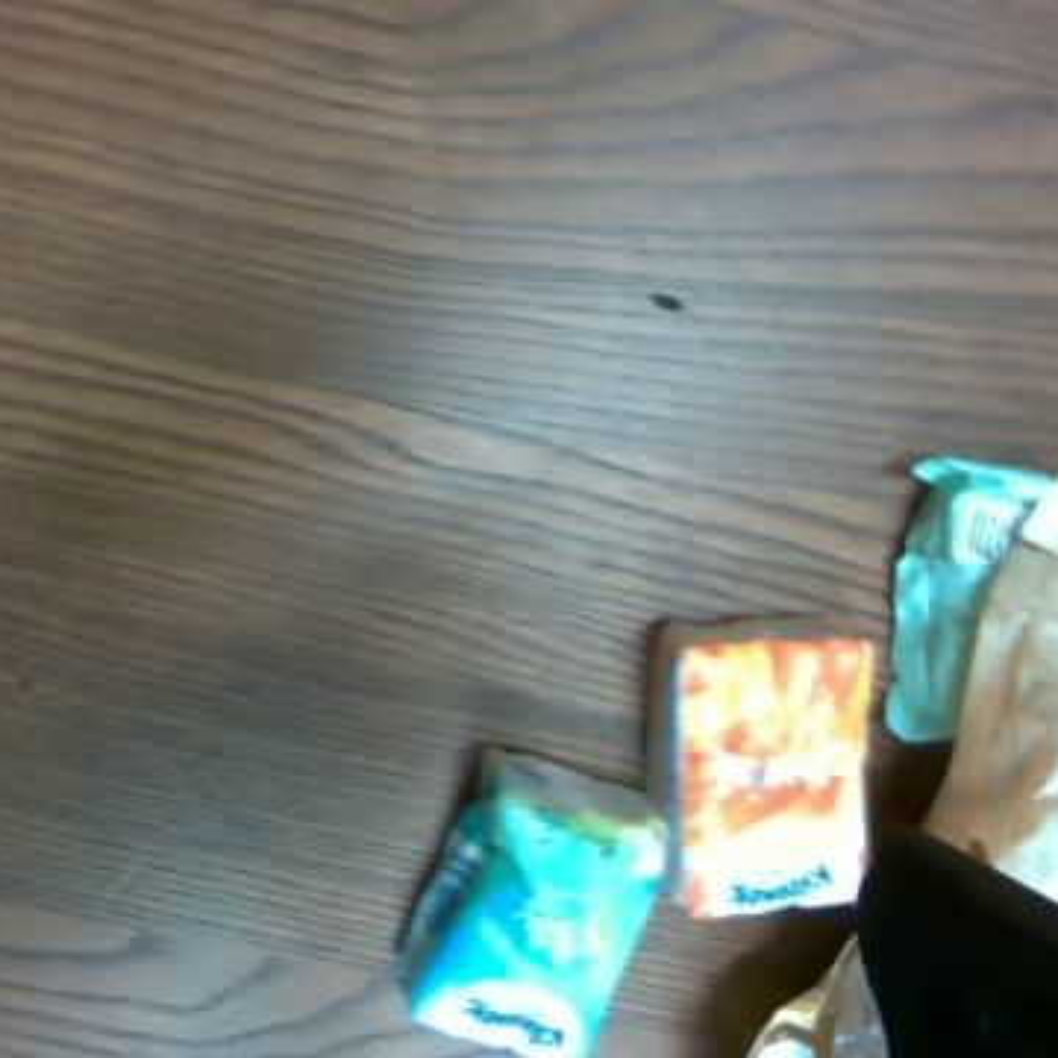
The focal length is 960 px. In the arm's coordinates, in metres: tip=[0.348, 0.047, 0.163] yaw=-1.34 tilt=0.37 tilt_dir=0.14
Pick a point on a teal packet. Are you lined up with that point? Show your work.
Teal packet: pixel (533, 912)
Going straight down, the gripper lands at: (392, 599)
Offset right in the image: about 0.036 m
Offset up in the image: about -0.075 m
Image right, in the arm's axes = (cos(yaw), sin(yaw)) = (cos(-1.34), sin(-1.34)) = (0.229, -0.973)
Image up, in the arm's axes = (-sin(yaw), cos(yaw)) = (0.973, 0.229)
Move = offset right * image right + offset up * image up = 0.036 * (0.229, -0.973) + (-0.075) * (0.973, 0.229) = (-0.065, -0.052) m
Target = tip + move = (0.348, 0.047) + (-0.065, -0.052) = (0.283, -0.005) m
Distance to move = sqrt((-0.065)^2 + (-0.052)^2) = 0.083 m
Lined up (within 0.02 m)? 0.083 >= 0.02, so no
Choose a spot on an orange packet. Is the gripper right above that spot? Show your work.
Orange packet: pixel (759, 689)
Going straight down, the gripper lands at: (392, 599)
Offset right in the image: about 0.094 m
Offset up in the image: about -0.019 m
Image right, in the arm's axes = (cos(yaw), sin(yaw)) = (cos(-1.34), sin(-1.34)) = (0.229, -0.973)
Image up, in the arm's axes = (-sin(yaw), cos(yaw)) = (0.973, 0.229)
Move = offset right * image right + offset up * image up = 0.094 * (0.229, -0.973) + (-0.019) * (0.973, 0.229) = (0.003, -0.096) m
Target = tip + move = (0.348, 0.047) + (0.003, -0.096) = (0.351, -0.049) m
Distance to move = sqrt(0.003^2 + (-0.096)^2) = 0.096 m
Lined up (within 0.02 m)? 0.096 >= 0.02, so no
